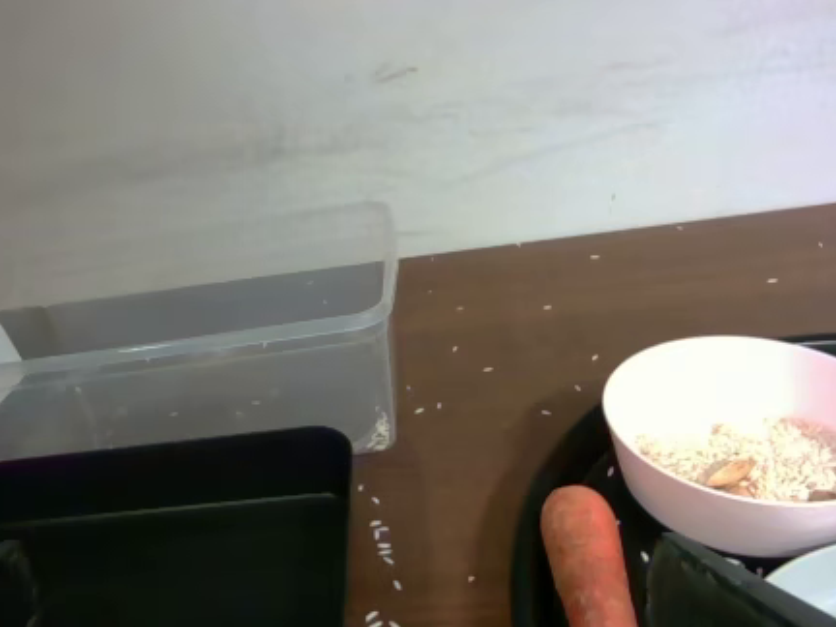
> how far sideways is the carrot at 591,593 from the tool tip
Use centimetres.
9.4 right
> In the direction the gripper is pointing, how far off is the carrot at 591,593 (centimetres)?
10.4
